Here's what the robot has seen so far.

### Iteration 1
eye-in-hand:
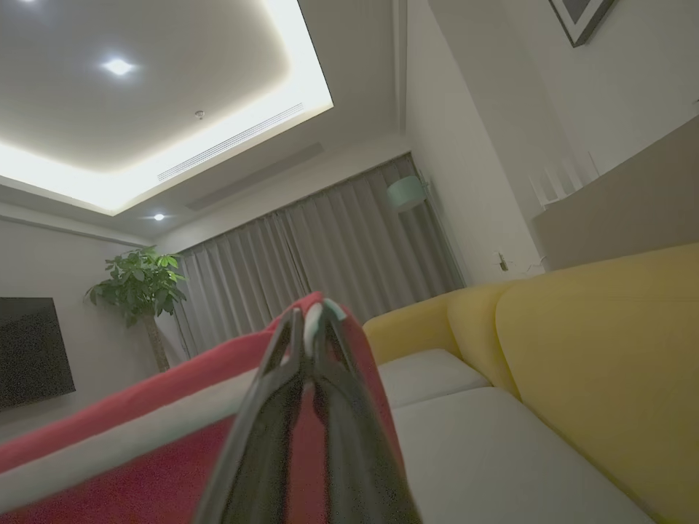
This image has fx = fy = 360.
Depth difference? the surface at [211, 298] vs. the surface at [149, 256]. Around 2.2 ft
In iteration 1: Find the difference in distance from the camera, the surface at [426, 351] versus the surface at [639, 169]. Around 5.5 ft

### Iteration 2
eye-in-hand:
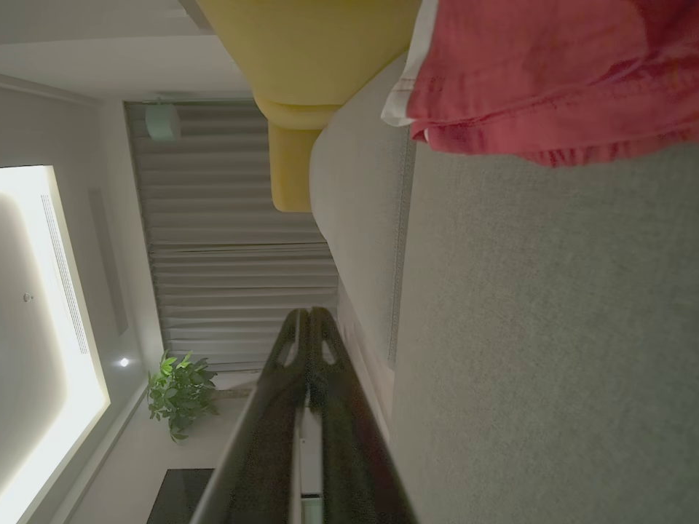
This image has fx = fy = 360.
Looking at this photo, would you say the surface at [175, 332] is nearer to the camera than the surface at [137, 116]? No
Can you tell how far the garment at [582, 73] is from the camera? Around 0.3 ft
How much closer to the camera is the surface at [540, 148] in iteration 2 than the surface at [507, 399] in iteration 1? 3.3 ft
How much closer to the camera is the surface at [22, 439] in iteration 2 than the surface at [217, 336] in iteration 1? 4.5 ft
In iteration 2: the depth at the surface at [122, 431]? Around 10.2 ft
